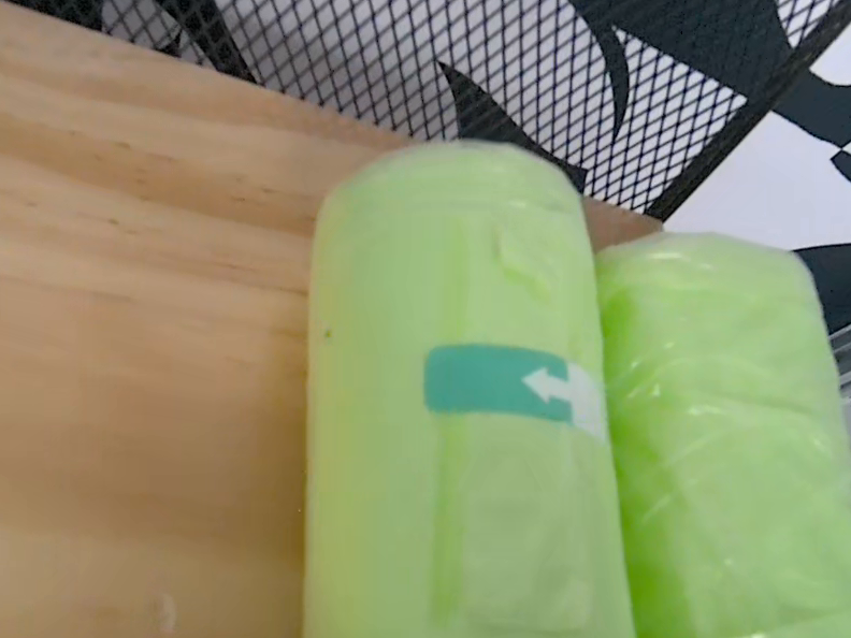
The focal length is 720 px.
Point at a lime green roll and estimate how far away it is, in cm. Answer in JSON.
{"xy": [464, 571], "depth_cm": 8.3}
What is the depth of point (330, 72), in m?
0.312
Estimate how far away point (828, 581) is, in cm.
11.1
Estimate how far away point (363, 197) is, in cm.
10.8
